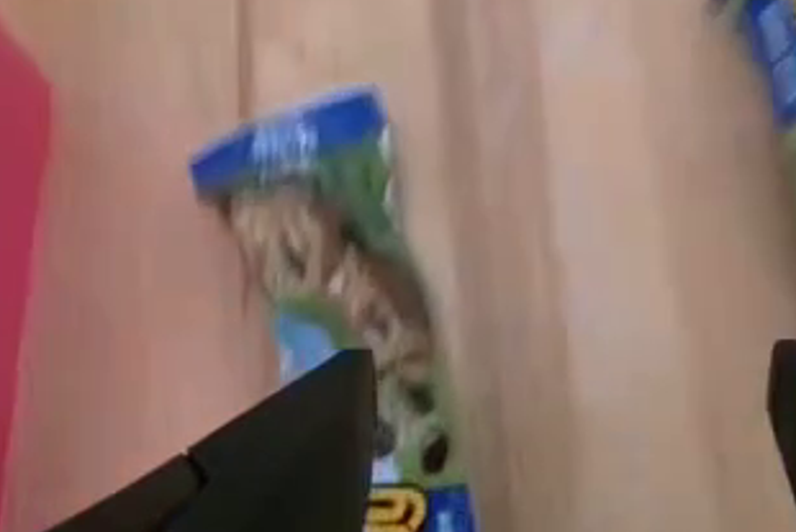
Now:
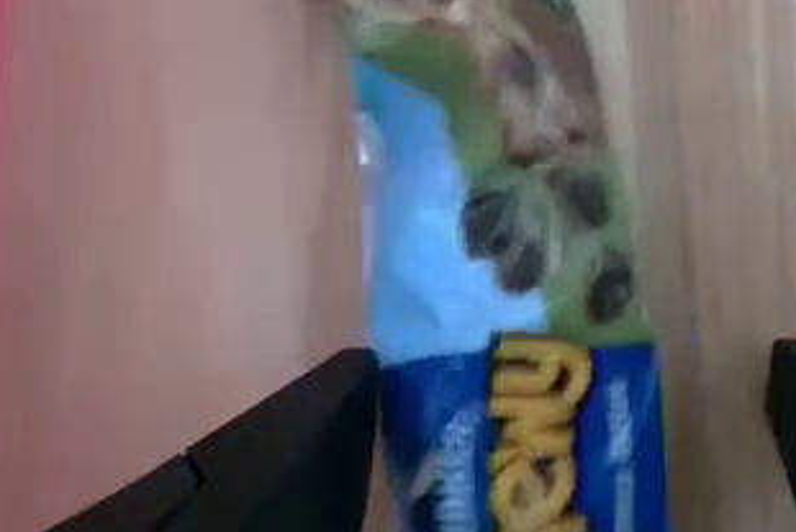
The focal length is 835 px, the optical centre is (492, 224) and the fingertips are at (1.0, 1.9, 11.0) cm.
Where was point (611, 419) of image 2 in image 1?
out of view
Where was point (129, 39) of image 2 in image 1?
[121, 310]
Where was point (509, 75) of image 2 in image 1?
[369, 322]
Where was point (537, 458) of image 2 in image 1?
out of view
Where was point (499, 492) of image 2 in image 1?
out of view
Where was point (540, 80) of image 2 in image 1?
[389, 323]
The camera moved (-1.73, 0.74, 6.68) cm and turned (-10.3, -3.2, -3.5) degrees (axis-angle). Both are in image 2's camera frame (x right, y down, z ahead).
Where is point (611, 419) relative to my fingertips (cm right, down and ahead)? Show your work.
Match in image 1: out of view, so can't triangulate
Estimated depth ≈ 9.4 cm
Right of the camera = (x - centre x) × depth / focal length = (611 - 492) × 9.4 / 835 = 1.3 cm
Down from the camera = (y - centre y) × depth / focal length = (419 - 224) × 9.4 / 835 = 2.2 cm
From the fingertips = (right, down, depth) - fingertips = (1.3, 2.2, 9.4) - (1.0, 1.9, 11.0) = (0.3, 0.3, -1.6) cm
Between the fingers? yes
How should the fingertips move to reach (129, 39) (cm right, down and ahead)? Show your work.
Match in image 1: (121, 310)
Lens distortion: small
With the camera's turn undone = (121, 310) rotated by (10.3, 3.2, 3.5) degrees = (176, 138)
Parallax in y = 138 - 39 = 99 px
Pixels from centre = 138 - 224 = -86 px
Depth = (focal length × move down - pixels from centre × move ahead) / parallax = (835 × 0.74 - (-86) × 6.68) / 99 = (617.9 - (-574.48)) / 99 = 1192.38 / 99 = 12.0 cm
Right of the camera = (x - centre x) × depth / focal length = (129 - 492) × 12.0 / 835 = -5.2 cm
Down from the camera = (y - centre y) × depth / focal length = (39 - 224) × 12.0 / 835 = -2.7 cm
From the fingertips = (right, down, depth) - fingertips = (-5.2, -2.7, 12.0) - (1.0, 1.9, 11.0) = (-6.2, -4.6, 1.0) cm
Between the fingers? no
